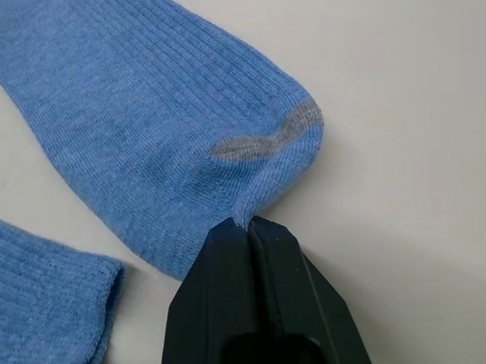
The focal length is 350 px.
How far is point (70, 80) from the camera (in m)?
0.13
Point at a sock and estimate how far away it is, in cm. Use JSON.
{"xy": [174, 128], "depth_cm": 11.5}
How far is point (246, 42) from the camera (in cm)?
13.9
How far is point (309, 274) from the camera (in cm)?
6.8
